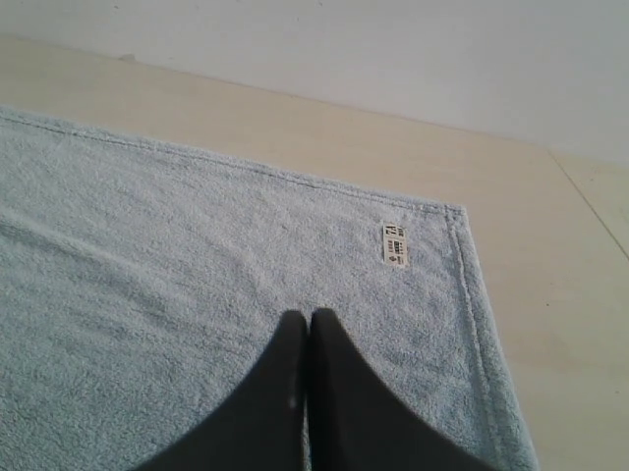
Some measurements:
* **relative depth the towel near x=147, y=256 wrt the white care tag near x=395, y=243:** -6.8 centimetres.
